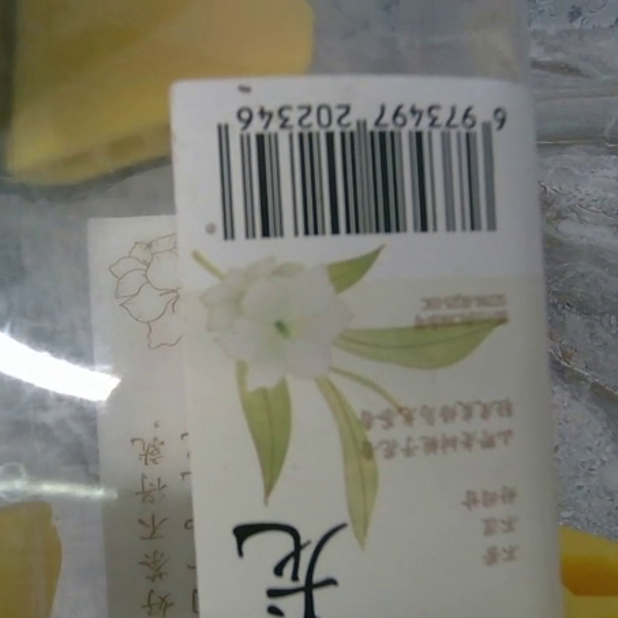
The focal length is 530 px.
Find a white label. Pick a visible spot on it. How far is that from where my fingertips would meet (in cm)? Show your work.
Where the fingertips would meet: at (249, 529), depth ~ 9.3 cm
White label: at (360, 238), depth ~ 5.3 cm
Forward = object depth - fingertip depth = 5.3 - 9.3 = -4.0 cm
Right of the fingertips ~ 1.1 cm
Down from the fingertips ~ -4.4 cm
Straight-line distance = sqrt(forward**2 + right**2 + down**2) = sqrt((-4.0)**2 + 1.1**2 + (-4.4)**2) = 6.0 cm
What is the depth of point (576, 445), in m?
0.231
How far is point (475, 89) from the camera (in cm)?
5.5
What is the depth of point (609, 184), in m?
0.302
